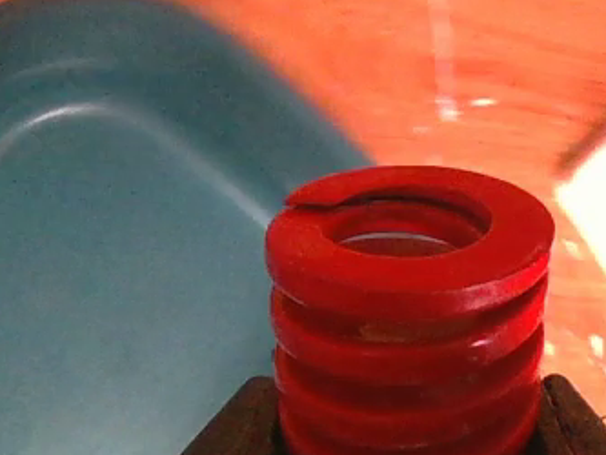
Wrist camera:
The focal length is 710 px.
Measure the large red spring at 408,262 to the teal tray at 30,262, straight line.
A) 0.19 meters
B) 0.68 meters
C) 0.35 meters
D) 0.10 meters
A
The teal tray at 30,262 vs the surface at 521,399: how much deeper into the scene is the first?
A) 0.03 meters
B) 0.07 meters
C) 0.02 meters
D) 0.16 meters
D
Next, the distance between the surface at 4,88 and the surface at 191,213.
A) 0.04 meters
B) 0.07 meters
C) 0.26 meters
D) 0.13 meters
B
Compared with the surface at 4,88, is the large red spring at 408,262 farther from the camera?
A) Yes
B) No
B
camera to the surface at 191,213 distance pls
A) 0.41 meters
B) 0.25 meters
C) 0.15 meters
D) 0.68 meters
B
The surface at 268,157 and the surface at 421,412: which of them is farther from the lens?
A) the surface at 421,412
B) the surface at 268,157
B
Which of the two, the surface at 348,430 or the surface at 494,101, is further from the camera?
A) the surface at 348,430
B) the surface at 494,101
B
